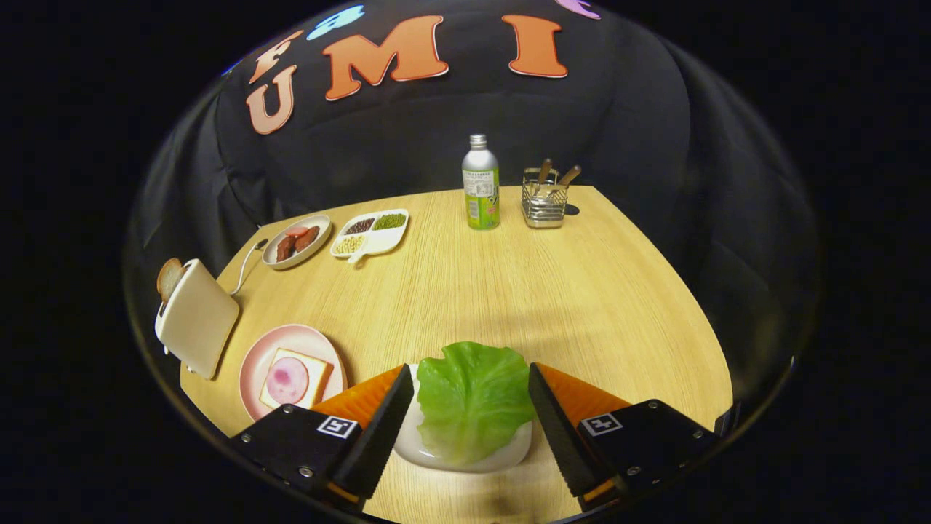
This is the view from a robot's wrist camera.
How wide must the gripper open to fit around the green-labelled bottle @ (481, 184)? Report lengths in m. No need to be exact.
approx. 0.06 m

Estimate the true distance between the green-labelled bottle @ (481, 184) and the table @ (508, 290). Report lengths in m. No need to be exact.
approx. 0.20 m

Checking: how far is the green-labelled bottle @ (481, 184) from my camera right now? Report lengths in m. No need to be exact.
approx. 0.37 m

